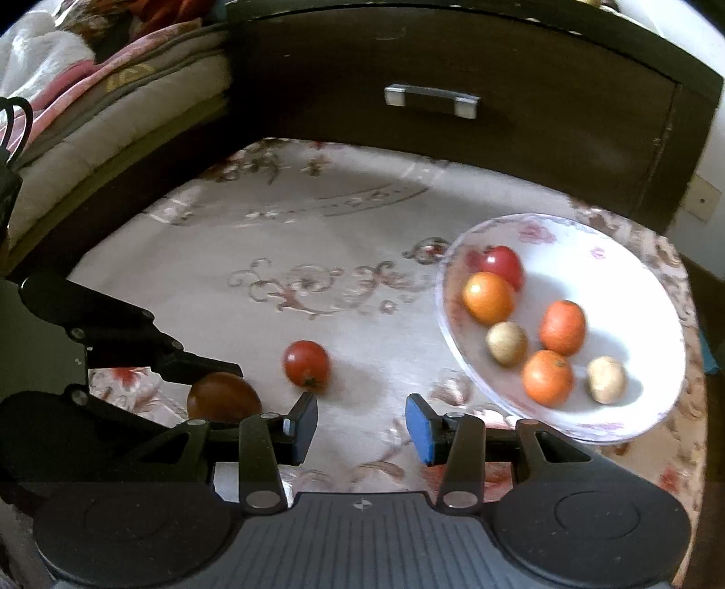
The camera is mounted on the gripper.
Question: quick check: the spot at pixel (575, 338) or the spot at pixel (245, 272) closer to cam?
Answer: the spot at pixel (575, 338)

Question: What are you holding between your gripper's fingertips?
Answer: Nothing, the fingers are open.

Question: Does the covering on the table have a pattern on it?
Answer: Yes, a floral one.

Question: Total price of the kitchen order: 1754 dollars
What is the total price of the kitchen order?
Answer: The total price of the kitchen order is 1754 dollars.

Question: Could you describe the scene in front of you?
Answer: A table with a floral-patterned cover holds a white bowl of small round red, orange and tan items that look like fruit. A red one and a darker brownish-red one sit outside the bowl. Behind the table is dark furniture with a metal handle, and stacked cushions or bedding are at the upper left.

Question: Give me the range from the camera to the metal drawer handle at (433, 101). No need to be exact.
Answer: 25 cm

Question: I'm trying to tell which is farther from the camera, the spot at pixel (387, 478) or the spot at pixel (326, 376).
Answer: the spot at pixel (326, 376)

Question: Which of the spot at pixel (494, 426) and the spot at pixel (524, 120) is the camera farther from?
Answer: the spot at pixel (524, 120)

